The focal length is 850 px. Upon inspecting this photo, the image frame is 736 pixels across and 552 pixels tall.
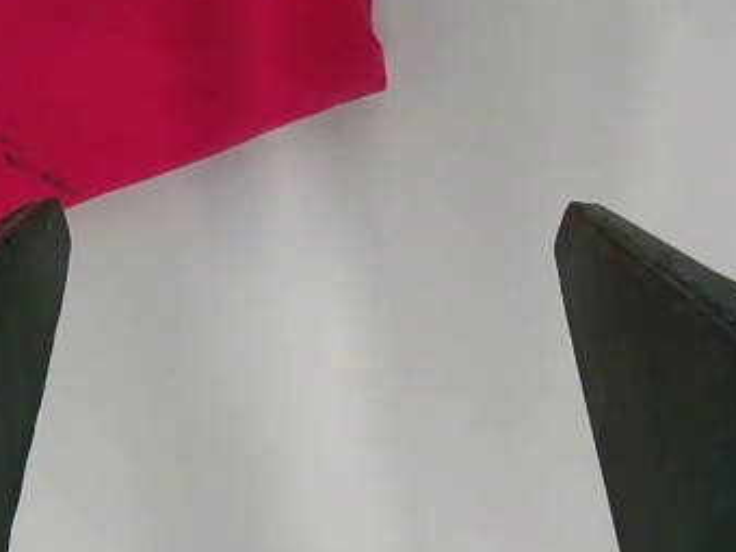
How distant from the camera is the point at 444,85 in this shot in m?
0.326

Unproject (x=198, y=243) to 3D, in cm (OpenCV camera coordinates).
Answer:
(-6.7, -1.4, 32.6)

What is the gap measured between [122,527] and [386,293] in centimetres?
13.9

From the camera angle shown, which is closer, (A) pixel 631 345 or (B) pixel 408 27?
(A) pixel 631 345

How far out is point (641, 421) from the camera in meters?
0.118

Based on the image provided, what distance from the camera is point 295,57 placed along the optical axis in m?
0.291

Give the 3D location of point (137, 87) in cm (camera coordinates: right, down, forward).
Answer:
(-8.0, -6.7, 28.4)

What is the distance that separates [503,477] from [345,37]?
180 millimetres

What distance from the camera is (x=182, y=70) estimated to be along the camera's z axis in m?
0.285

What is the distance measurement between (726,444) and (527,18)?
0.837 ft

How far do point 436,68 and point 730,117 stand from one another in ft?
0.394

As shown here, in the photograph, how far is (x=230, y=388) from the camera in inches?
13.00

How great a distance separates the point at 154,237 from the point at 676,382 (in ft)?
0.827

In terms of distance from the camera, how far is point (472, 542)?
340 mm

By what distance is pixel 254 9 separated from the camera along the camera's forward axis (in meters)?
0.280

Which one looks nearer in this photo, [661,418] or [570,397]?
[661,418]

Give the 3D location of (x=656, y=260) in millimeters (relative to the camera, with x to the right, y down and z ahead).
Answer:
(38, -3, 113)

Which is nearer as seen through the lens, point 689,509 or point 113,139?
point 689,509

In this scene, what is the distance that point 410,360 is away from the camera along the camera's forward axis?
33.4 cm

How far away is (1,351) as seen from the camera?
11.3 centimetres

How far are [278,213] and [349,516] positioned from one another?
0.403ft
